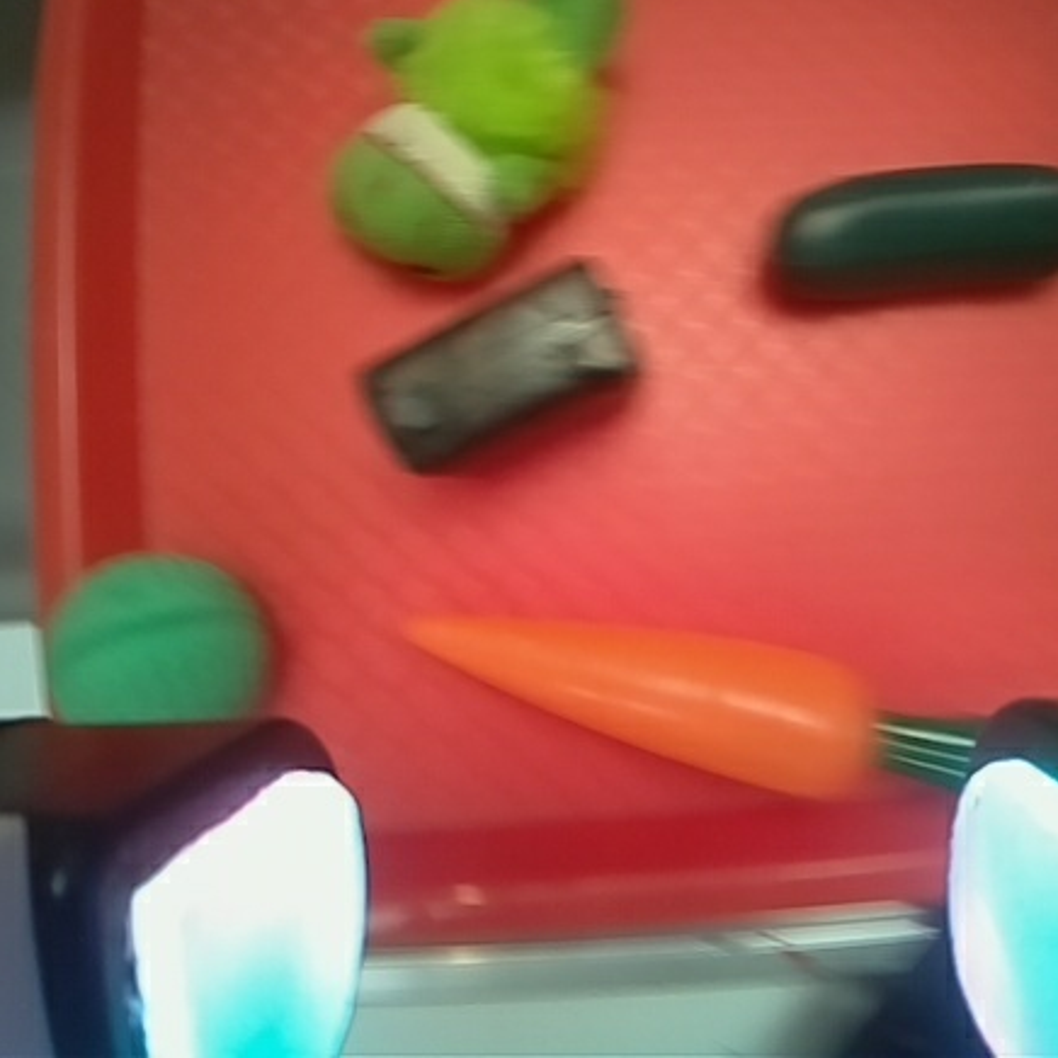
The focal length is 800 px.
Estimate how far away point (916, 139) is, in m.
0.191
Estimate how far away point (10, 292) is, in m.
0.194
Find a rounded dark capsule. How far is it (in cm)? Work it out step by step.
Position in the image: (933, 231)
Edge pixels: (926, 168), (937, 291)
Size in pixels = √((937 − 926)² + (291 − 168)²) = 123 px
Real size ≈ 2.7 cm
Distance from the camera = focal length × real size ÷ size in pixels = 800 × 2.7 ÷ 123 = 17.6 cm
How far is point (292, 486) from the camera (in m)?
0.186
